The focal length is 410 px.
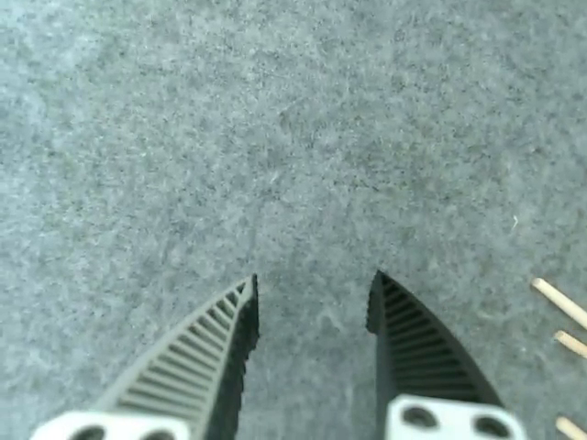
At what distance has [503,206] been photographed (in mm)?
175

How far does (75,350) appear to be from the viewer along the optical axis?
5.45 inches

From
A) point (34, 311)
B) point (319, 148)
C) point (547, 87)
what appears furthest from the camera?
point (547, 87)

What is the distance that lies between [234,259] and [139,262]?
33mm

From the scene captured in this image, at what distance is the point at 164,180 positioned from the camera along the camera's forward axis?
14.9 centimetres

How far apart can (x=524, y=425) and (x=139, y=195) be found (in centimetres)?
17.5

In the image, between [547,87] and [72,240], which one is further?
[547,87]

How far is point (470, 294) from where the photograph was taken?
168mm

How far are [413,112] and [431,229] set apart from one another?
4.9 cm

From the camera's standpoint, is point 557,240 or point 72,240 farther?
point 557,240

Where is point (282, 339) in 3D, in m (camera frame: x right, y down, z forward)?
(-0.003, 0.044, 0.152)

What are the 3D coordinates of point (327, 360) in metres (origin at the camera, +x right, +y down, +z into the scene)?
(0.014, 0.052, 0.154)

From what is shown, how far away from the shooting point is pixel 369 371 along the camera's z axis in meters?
0.16

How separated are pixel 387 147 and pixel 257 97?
56mm

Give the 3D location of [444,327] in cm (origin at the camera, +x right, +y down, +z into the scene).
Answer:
(3.8, 2.7, 10.3)

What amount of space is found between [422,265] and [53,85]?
151mm

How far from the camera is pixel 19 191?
140mm

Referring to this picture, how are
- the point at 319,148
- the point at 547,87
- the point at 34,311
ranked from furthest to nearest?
the point at 547,87 → the point at 319,148 → the point at 34,311

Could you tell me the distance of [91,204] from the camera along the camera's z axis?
144mm

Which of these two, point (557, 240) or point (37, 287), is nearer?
point (37, 287)

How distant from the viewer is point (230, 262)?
0.15m

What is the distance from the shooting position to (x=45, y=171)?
0.14m

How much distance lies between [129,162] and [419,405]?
0.12 metres
